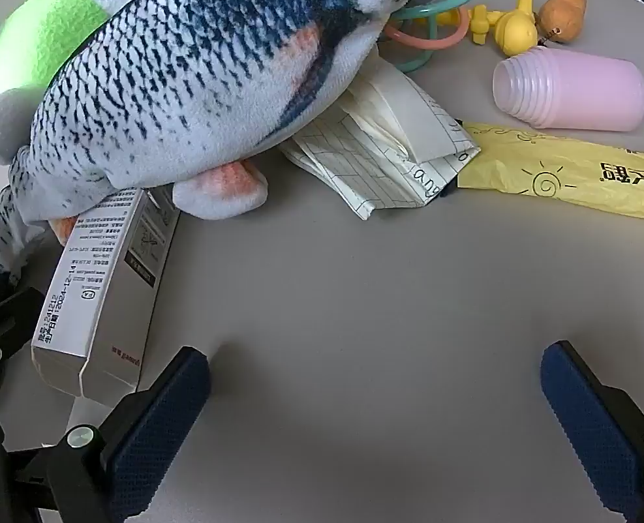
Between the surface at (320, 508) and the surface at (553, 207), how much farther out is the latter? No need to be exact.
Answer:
0.04 meters
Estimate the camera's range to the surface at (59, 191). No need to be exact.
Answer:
0.12 meters
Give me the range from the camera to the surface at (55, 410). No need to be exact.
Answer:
0.11 meters
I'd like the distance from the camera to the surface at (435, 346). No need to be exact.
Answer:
0.11 meters
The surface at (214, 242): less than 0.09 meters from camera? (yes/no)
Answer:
no
